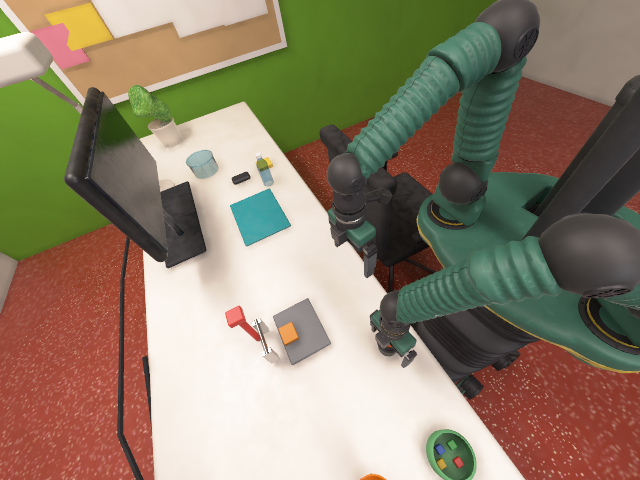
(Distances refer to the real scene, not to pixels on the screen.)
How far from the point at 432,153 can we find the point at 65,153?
3107 mm

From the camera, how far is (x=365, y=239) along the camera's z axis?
0.531 meters

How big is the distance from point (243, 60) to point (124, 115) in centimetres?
102.5

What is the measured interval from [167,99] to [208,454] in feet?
7.780

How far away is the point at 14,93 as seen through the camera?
170.4 cm

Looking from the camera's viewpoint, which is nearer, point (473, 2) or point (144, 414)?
point (144, 414)

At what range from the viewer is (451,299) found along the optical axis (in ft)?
1.293

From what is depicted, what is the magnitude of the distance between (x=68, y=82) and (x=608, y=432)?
360.4cm

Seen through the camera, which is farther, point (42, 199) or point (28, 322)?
point (42, 199)

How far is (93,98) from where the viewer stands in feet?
3.002

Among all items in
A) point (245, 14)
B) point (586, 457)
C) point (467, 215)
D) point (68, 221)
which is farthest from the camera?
point (68, 221)

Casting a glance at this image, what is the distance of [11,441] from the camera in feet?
4.940

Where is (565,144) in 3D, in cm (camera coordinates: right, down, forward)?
(219.8, -85.5, 234.2)

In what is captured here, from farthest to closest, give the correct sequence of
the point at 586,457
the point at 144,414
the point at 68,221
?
1. the point at 68,221
2. the point at 144,414
3. the point at 586,457

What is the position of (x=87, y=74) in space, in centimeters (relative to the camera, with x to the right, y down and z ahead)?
(-157.5, -112.1, 177.1)

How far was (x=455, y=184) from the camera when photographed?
24.39 inches

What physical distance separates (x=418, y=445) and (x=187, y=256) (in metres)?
1.048

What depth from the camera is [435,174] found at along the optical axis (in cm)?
234.3

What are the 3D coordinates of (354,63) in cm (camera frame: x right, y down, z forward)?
(33.6, -172.0, 254.9)

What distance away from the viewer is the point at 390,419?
2.318 feet

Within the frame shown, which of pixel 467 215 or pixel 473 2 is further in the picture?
pixel 473 2

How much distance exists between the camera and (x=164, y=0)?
1.688 metres

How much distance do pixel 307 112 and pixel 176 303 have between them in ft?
7.584
